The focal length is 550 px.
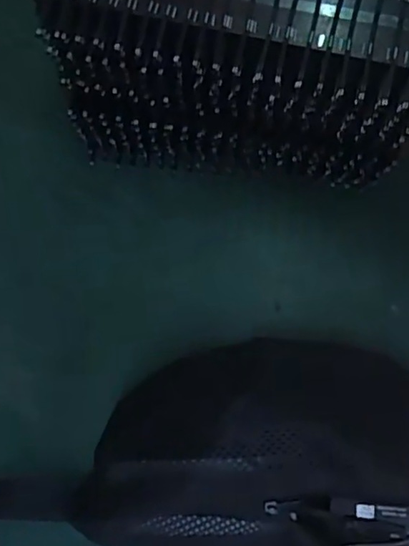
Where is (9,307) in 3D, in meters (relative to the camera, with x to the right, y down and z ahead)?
(-0.156, 0.026, 0.460)

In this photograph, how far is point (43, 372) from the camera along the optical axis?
43.8 cm

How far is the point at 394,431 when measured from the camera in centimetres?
35.3

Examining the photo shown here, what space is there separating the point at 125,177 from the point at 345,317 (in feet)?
0.706

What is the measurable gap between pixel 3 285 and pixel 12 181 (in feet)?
0.292

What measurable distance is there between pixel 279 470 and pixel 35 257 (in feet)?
0.840

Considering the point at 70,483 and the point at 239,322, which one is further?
the point at 239,322

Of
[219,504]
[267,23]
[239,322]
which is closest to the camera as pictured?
[267,23]

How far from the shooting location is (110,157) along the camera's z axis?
46.7cm

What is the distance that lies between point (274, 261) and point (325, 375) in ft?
0.352

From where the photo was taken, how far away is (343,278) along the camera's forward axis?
0.448m

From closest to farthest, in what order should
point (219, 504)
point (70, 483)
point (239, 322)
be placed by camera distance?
point (219, 504) → point (70, 483) → point (239, 322)

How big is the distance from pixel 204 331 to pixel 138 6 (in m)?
0.243

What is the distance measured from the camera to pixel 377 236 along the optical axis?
452 millimetres

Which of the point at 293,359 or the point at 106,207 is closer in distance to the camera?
the point at 293,359

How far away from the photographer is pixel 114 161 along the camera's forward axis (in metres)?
0.468

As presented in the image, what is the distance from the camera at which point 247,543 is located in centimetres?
37.8

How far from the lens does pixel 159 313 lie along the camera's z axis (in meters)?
0.450

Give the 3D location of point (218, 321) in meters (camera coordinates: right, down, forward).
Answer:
(0.012, 0.037, 0.447)

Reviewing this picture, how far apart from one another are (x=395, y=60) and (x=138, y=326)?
27.1cm

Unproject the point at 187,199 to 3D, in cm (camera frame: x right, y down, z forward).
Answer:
(-1.4, -6.3, 46.5)

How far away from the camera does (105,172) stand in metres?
0.471

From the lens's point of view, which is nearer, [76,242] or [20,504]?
[20,504]
